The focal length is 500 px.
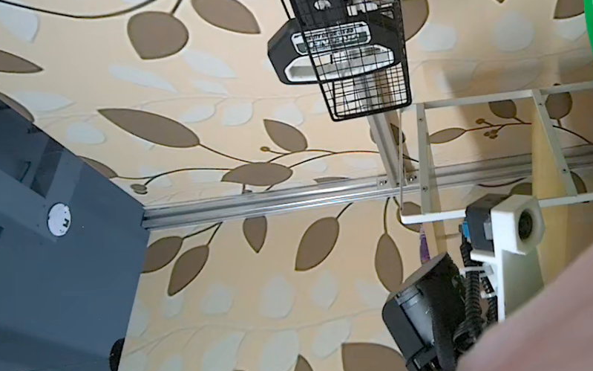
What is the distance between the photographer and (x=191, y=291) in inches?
43.15

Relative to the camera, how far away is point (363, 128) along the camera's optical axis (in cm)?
89.0

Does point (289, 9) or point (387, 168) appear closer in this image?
point (289, 9)

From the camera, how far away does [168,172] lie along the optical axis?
104.9 cm

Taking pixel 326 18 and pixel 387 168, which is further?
pixel 387 168

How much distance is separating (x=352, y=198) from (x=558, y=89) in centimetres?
50.4

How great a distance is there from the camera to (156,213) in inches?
46.20

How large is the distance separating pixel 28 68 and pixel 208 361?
1.747 feet

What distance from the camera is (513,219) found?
0.309m

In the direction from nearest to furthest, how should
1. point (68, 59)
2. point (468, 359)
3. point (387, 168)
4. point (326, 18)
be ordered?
point (468, 359), point (326, 18), point (68, 59), point (387, 168)

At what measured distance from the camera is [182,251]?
1143 millimetres

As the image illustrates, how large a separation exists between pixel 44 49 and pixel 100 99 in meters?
0.108

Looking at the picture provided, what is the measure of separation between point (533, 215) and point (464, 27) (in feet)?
1.323

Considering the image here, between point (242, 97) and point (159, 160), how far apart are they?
0.244 metres

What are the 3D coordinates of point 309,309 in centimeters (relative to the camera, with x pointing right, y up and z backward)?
(3.9, -21.0, -99.6)

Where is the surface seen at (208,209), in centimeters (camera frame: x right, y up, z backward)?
(-15.8, -3.8, -114.2)

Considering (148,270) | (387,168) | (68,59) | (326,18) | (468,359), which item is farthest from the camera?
(148,270)

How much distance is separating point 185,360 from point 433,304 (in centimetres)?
73.0

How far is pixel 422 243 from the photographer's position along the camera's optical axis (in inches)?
29.06

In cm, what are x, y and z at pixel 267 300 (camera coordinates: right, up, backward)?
(-3.6, -19.6, -103.3)

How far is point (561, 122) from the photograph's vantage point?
82.6cm

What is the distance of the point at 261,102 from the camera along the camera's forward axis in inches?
33.09
